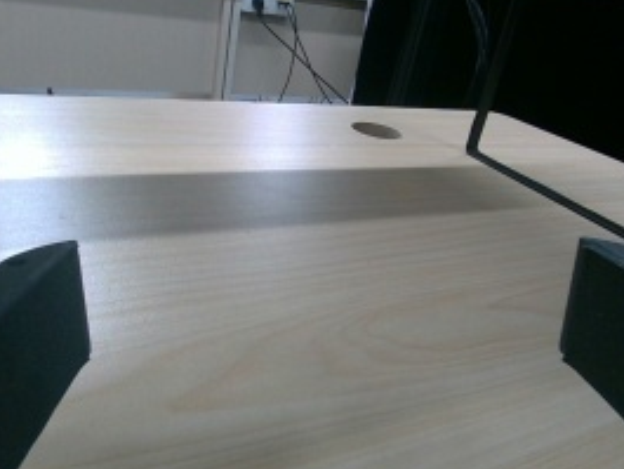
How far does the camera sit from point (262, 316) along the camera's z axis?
24.5 cm

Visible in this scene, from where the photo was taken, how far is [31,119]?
42.8 cm

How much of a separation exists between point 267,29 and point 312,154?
1146 mm

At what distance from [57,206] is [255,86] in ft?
4.353

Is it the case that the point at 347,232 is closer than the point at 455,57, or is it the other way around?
the point at 347,232

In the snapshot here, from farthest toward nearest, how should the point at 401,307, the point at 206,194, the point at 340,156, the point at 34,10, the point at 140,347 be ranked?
the point at 34,10 > the point at 340,156 > the point at 206,194 > the point at 401,307 > the point at 140,347

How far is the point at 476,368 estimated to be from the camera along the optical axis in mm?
243

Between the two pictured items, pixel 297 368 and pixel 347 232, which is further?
pixel 347 232

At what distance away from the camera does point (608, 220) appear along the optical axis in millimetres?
451

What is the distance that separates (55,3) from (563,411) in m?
1.359

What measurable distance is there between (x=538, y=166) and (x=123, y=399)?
0.525m

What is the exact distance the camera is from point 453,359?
0.245 meters

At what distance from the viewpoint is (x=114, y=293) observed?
0.783 feet

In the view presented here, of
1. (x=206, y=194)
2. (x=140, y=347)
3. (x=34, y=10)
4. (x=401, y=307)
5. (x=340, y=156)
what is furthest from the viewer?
(x=34, y=10)

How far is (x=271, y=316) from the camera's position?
0.246 metres

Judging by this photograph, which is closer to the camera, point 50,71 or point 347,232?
point 347,232

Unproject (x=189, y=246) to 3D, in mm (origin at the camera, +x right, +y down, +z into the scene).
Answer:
(-70, 7, 289)

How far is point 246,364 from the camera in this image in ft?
0.705

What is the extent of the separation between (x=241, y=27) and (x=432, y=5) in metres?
0.526

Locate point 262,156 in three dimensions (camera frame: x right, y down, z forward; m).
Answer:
(-0.044, -0.068, 0.446)

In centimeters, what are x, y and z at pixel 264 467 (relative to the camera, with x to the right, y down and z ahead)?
(-1.6, 7.8, 17.2)

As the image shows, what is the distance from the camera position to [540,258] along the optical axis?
36.3 cm
